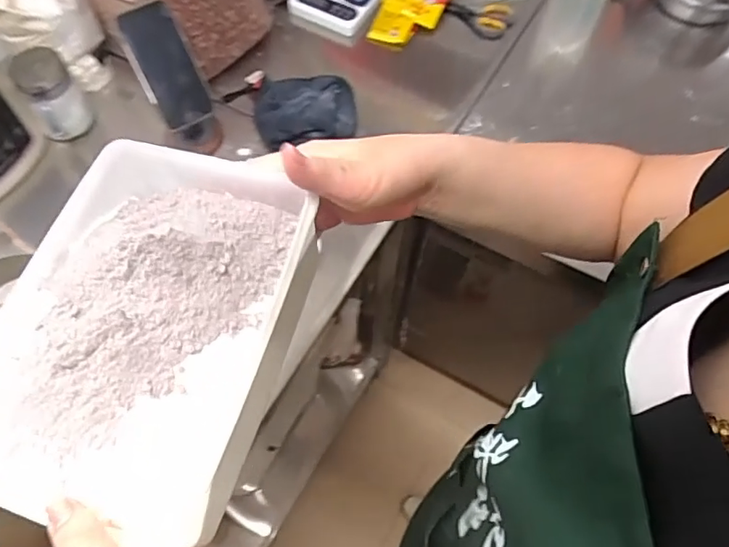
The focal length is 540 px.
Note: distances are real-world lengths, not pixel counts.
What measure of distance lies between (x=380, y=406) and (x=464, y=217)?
1156mm

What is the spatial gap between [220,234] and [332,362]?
42.51 inches

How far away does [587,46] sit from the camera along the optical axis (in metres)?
1.040

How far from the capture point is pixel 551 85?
102.0 cm

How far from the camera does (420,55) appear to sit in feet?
4.093

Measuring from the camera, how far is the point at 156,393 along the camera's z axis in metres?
0.254

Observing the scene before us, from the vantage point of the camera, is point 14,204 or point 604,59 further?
point 604,59

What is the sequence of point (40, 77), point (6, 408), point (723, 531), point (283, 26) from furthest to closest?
point (283, 26) > point (40, 77) > point (6, 408) > point (723, 531)

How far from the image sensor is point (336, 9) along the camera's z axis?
984 millimetres

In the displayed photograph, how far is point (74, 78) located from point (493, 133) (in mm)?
683

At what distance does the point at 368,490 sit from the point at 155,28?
1.144 metres

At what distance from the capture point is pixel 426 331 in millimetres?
1222

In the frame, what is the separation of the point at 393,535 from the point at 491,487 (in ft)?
3.704

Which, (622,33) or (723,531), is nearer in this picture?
(723,531)

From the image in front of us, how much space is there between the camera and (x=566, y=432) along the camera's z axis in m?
0.294

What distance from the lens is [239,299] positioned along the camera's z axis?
28.7 centimetres

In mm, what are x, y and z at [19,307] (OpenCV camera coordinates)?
(-196, 20, 292)

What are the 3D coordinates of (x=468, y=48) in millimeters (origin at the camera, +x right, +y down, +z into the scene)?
(223, -492, 1254)

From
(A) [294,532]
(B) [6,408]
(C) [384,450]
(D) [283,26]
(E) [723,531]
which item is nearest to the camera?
(E) [723,531]

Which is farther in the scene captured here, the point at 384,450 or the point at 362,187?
the point at 384,450

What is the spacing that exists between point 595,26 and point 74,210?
995mm

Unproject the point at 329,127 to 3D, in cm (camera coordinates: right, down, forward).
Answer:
(-5.7, -22.2, 85.1)

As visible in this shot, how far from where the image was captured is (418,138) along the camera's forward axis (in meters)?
0.349
